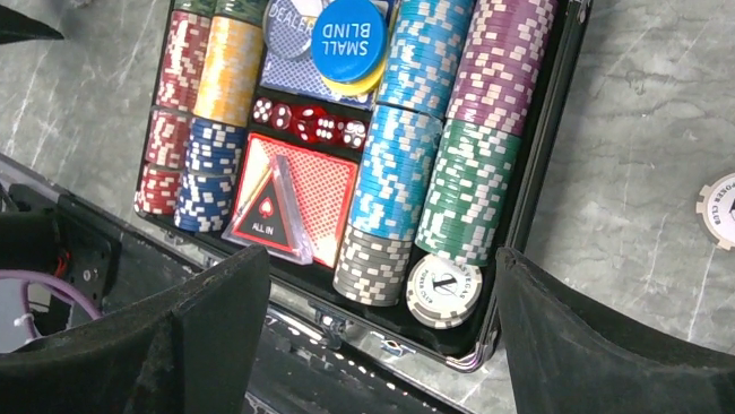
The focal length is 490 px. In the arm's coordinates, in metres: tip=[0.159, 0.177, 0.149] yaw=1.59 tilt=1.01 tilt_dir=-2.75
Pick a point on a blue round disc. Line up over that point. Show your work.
Blue round disc: pixel (348, 43)
Going straight down, the gripper lands at: (518, 236)
Offset right in the picture ≈ -0.085 m
Offset up in the picture ≈ 0.110 m
Picture right, in the arm's axes = (cos(yaw), sin(yaw)) = (cos(1.59), sin(1.59)) = (-0.019, 1.000)
Picture up, in the arm's axes = (-sin(yaw), cos(yaw)) = (-1.000, -0.019)
Move = offset right × picture right + offset up × picture up = -0.085 × (-0.019, 1.000) + 0.110 × (-1.000, -0.019) = (-0.108, -0.087) m
Goal = tip + move = (0.159, 0.177) + (-0.108, -0.087) = (0.051, 0.090) m
Length of the move = √((-0.108)² + (-0.087)²) = 0.139 m
Lined up before moving (within 0.02 m)? 0.139 ≥ 0.02, so no
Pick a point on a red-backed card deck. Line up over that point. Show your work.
Red-backed card deck: pixel (318, 179)
Going straight down, the gripper lands at: (518, 236)
Offset right in the picture ≈ -0.116 m
Offset up in the picture ≈ 0.033 m
Picture right, in the arm's axes = (cos(yaw), sin(yaw)) = (cos(1.59), sin(1.59)) = (-0.019, 1.000)
Picture up, in the arm's axes = (-sin(yaw), cos(yaw)) = (-1.000, -0.019)
Move = offset right × picture right + offset up × picture up = -0.116 × (-0.019, 1.000) + 0.033 × (-1.000, -0.019) = (-0.031, -0.117) m
Goal = tip + move = (0.159, 0.177) + (-0.031, -0.117) = (0.128, 0.060) m
Length of the move = √((-0.031)² + (-0.117)²) = 0.121 m
Lined up before moving (within 0.02 m)? 0.121 ≥ 0.02, so no
